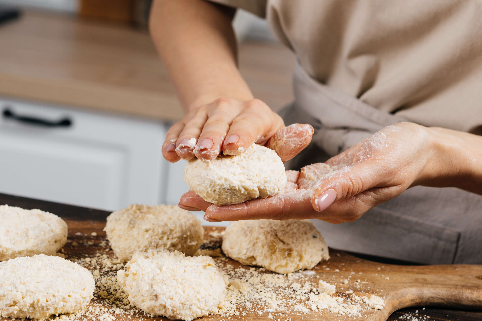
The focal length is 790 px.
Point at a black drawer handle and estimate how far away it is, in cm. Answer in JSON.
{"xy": [36, 120], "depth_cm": 153.6}
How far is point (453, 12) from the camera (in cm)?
101.2
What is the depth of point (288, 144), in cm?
96.9
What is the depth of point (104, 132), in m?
1.537
